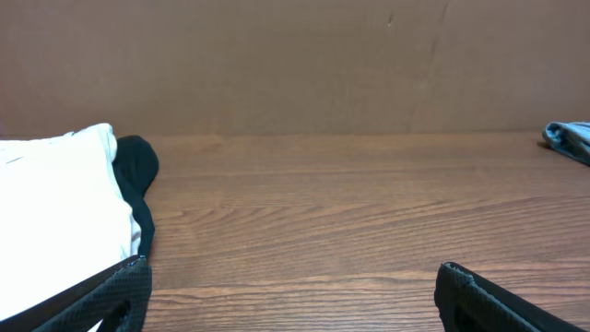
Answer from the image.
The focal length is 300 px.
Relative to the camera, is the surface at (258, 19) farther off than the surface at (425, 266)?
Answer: Yep.
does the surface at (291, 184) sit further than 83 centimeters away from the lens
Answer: Nope.
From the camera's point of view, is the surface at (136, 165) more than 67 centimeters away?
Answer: Nope.
